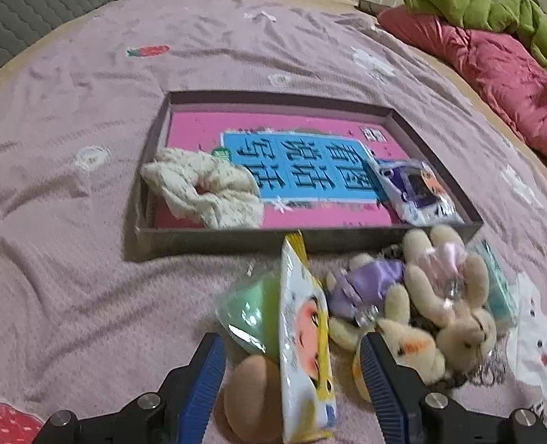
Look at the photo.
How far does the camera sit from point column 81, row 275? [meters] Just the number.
0.184
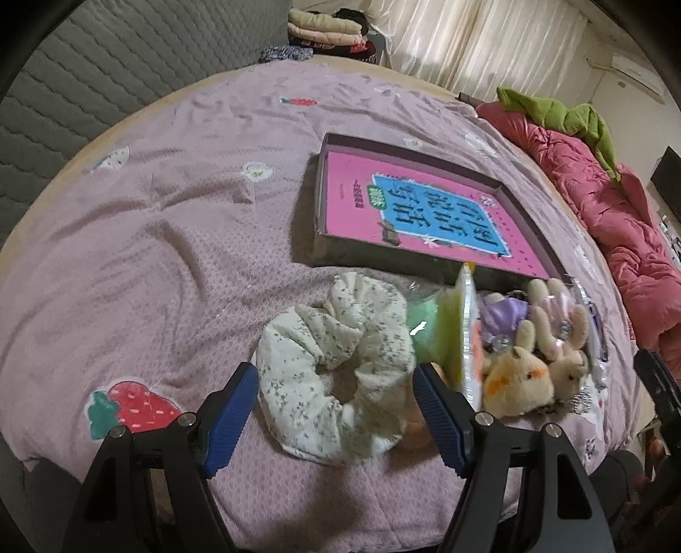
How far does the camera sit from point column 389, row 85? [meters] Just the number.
0.649
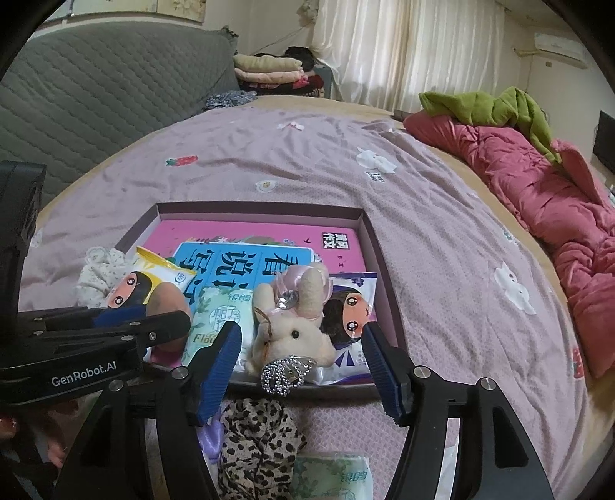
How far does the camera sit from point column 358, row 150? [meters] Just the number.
0.502
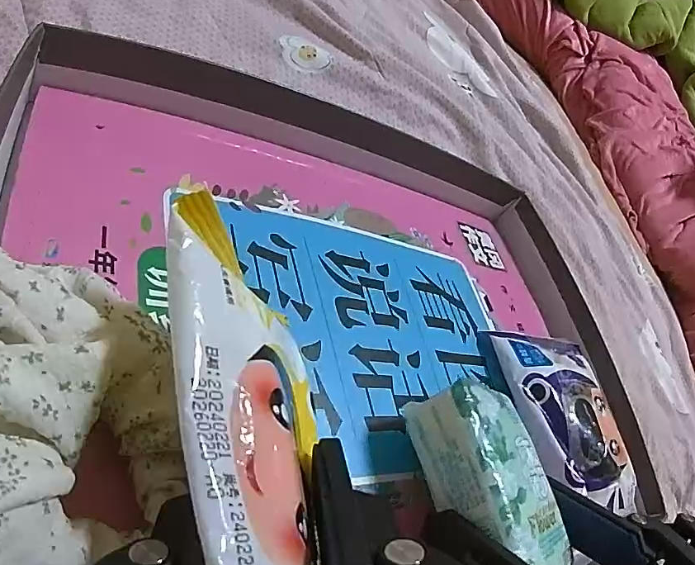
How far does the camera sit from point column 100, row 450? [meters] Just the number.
0.108
